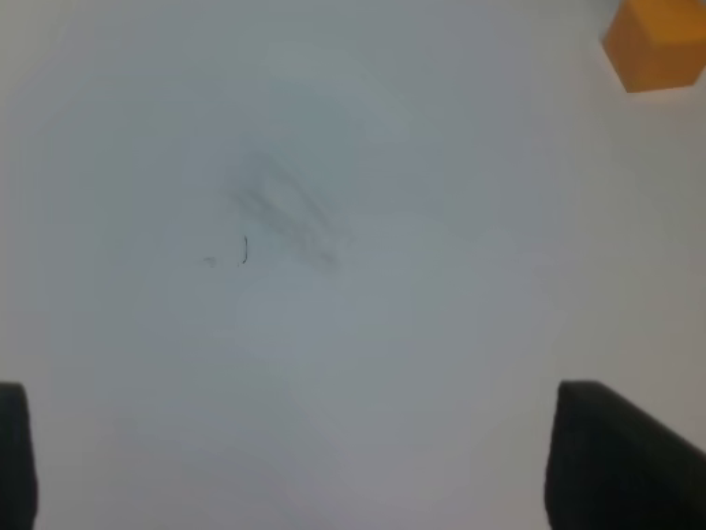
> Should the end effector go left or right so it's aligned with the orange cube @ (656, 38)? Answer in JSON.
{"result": "right"}
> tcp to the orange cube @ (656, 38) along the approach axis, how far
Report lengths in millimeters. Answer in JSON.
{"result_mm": 339}
